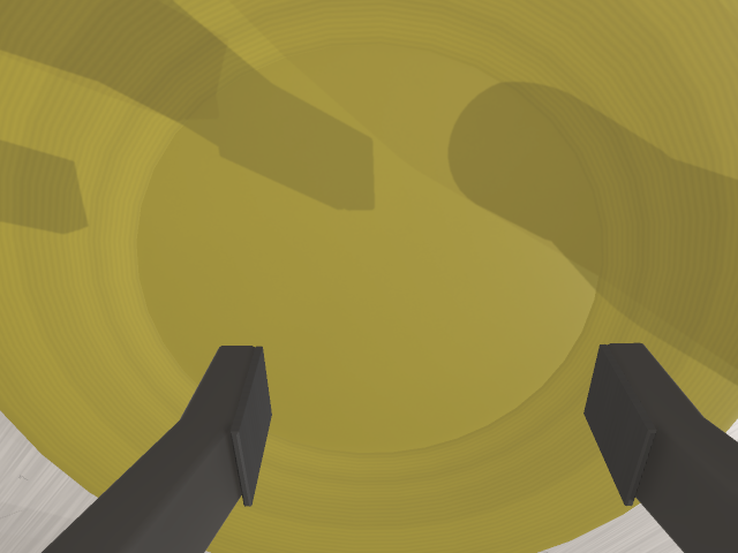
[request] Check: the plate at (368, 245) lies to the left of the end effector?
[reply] yes
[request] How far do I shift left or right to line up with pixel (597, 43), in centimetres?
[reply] right 4 centimetres
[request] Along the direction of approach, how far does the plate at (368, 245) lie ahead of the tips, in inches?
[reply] about 2 inches
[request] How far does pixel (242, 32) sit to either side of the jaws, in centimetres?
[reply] left 4 centimetres
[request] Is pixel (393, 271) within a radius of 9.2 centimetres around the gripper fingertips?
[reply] yes
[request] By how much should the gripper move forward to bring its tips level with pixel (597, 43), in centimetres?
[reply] about 4 centimetres
